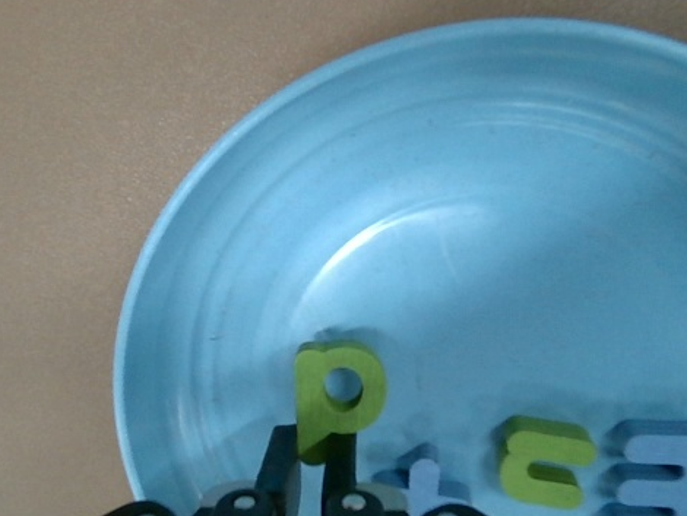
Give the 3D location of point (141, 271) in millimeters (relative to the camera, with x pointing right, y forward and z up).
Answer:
(-51, 142, -3)

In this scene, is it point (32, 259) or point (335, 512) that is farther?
point (32, 259)

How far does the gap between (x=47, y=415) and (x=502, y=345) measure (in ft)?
0.492

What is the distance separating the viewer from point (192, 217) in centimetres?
14.3

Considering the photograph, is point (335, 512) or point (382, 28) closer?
point (335, 512)

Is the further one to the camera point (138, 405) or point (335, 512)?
point (138, 405)

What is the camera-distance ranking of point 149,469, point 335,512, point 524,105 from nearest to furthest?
point 335,512
point 524,105
point 149,469

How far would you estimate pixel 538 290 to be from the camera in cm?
15.1

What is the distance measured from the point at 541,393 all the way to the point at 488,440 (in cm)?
2.1

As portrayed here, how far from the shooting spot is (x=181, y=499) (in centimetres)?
16.6

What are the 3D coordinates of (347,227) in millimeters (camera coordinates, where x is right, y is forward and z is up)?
(1, 154, 8)

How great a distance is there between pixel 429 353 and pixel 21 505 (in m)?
0.157

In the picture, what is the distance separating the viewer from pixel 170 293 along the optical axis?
6.00 inches

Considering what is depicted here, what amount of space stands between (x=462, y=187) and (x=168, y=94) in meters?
0.085

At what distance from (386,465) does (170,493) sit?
6.4 cm

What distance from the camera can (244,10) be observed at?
5.91 inches

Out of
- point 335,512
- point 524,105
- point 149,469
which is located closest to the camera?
point 335,512

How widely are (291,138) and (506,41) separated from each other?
54 mm

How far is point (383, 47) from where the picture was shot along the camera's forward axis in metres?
0.122

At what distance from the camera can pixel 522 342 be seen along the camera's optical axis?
155mm

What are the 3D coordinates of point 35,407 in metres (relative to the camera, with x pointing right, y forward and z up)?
(-0.103, 0.189, -0.050)

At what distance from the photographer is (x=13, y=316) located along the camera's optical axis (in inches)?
7.16

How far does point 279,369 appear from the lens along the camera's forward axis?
0.548 feet
